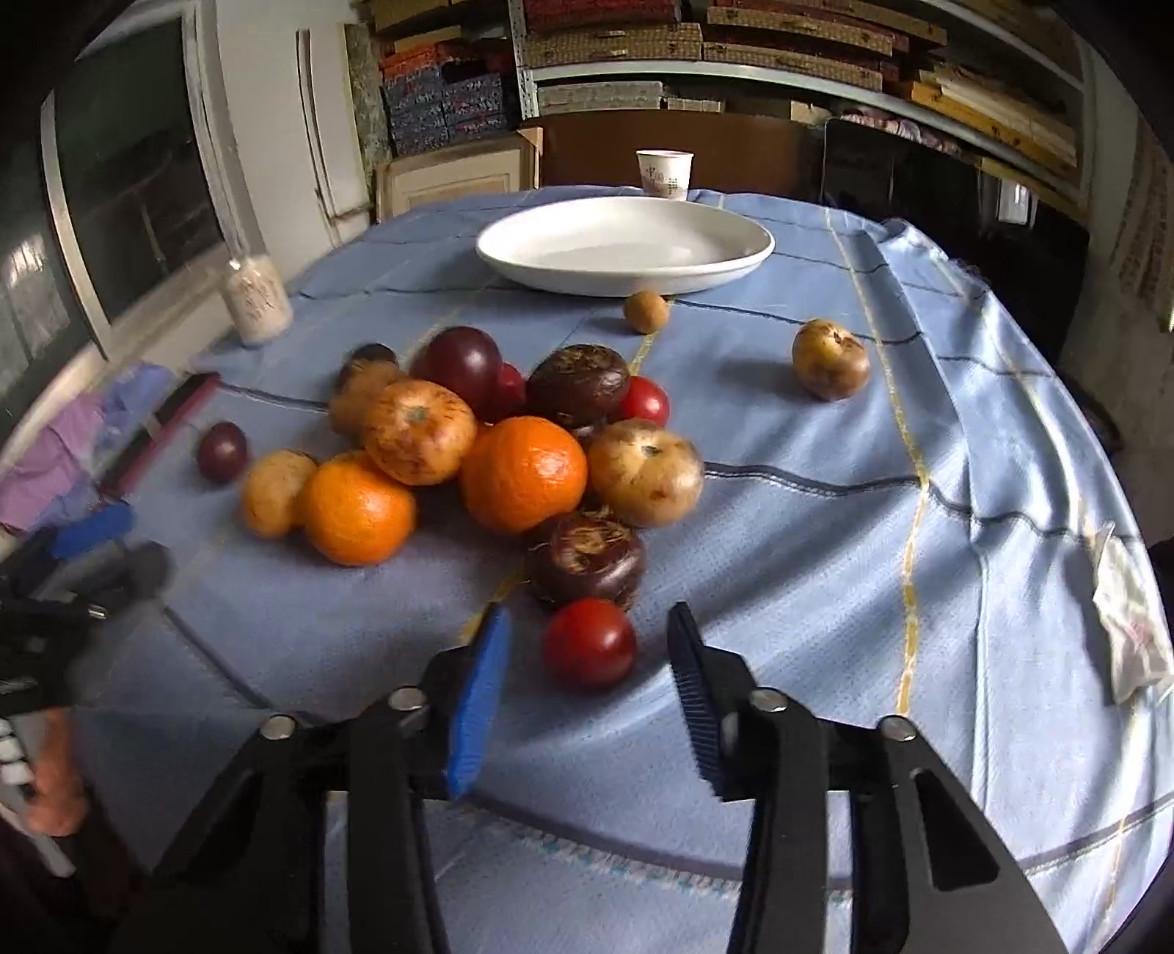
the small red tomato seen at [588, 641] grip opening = 25 mm.
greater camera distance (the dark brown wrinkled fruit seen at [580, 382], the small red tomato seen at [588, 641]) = The dark brown wrinkled fruit.
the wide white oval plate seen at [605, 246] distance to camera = 383 mm.
